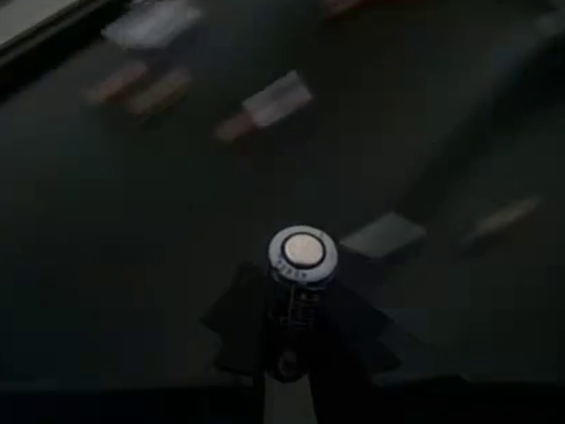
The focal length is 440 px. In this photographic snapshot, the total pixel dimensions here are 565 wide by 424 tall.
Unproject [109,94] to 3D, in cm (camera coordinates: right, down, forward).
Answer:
(-13.8, -9.4, 33.7)

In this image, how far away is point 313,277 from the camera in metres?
0.077

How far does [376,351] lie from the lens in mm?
66

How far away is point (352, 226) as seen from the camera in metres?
0.337

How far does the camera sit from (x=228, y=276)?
0.299m

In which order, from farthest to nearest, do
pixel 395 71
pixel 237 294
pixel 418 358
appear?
1. pixel 395 71
2. pixel 237 294
3. pixel 418 358

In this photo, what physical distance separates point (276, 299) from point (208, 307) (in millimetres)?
216

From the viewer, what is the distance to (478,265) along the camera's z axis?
348 millimetres

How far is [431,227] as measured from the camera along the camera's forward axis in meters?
0.352

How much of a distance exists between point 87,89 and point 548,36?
461 mm

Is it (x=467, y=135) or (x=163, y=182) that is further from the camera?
(x=467, y=135)

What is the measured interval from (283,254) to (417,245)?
0.929 feet

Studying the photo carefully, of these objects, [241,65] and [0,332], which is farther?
[241,65]

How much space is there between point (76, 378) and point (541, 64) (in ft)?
1.629

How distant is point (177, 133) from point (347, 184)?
0.453 feet

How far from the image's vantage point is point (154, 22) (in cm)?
37.6

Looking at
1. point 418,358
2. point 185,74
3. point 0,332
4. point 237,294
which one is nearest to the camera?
point 418,358

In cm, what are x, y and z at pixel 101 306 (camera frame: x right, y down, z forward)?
(-11.6, 6.1, 27.1)

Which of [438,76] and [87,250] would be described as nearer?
[87,250]

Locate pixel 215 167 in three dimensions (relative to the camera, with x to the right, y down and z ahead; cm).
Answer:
(-5.2, -3.3, 33.1)

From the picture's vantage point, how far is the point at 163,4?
1.270ft

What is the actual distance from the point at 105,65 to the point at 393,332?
13.70 inches

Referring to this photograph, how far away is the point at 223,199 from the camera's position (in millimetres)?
322
